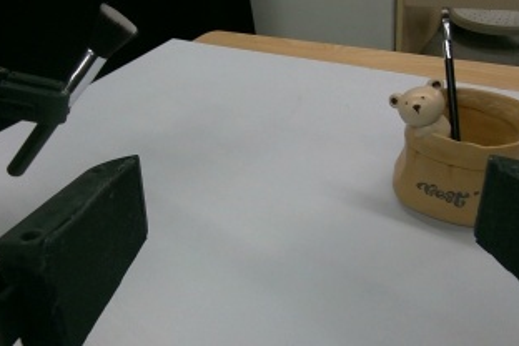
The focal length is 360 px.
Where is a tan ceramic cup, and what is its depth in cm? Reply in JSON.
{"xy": [439, 163], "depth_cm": 23.4}
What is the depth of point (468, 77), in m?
0.446
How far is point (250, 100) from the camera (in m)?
0.455
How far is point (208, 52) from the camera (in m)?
0.607
